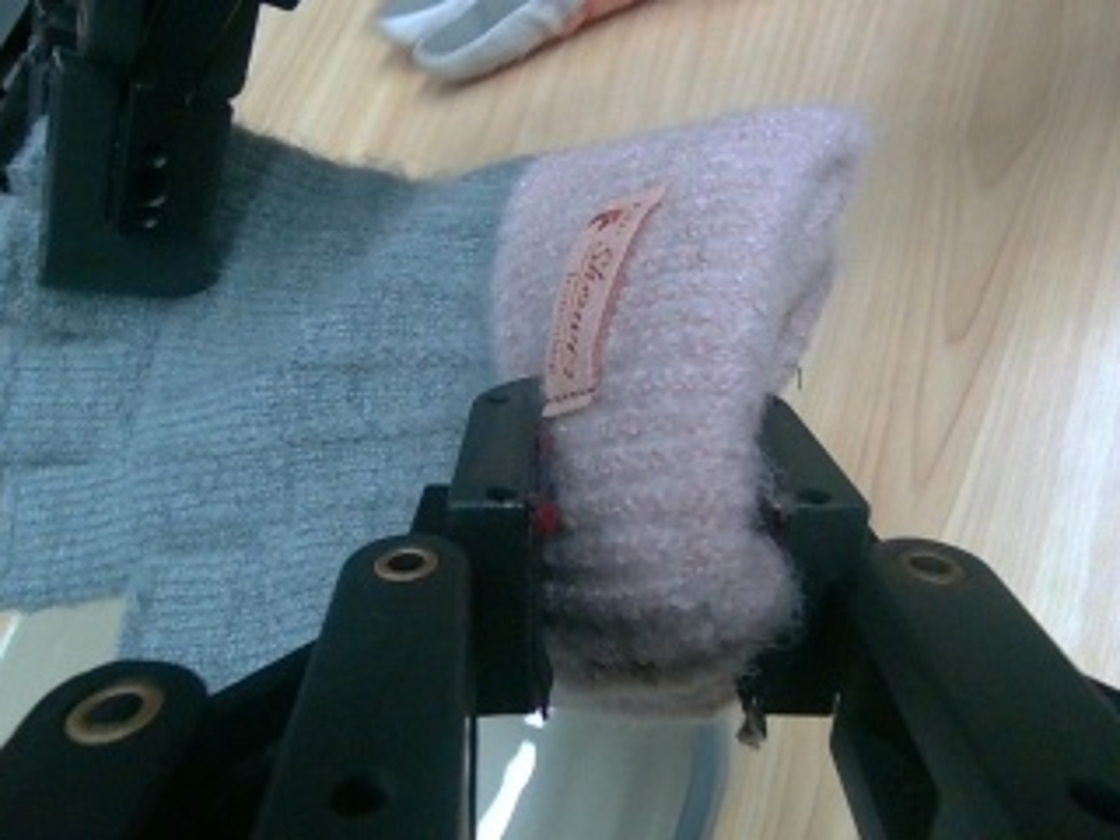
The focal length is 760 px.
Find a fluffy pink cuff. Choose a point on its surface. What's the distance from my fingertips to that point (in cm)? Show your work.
Where the fingertips would meet: at (617, 471), depth ≈ 11.4 cm
Fluffy pink cuff: at (670, 589), depth ≈ 8.3 cm
Ahead = object depth - fingertip depth = 8.3 - 11.4 = -3.1 cm
Right of the fingertips ≈ 0.3 cm
Down from the fingertips ≈ 1.1 cm
Distance = sqrt(ahead^2 + right^2 + down^2) = sqrt((-3.1)^2 + 0.3^2 + 1.1^2) = 3.3 cm
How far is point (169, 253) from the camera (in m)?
0.140
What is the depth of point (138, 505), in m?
0.132
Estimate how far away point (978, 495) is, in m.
0.226
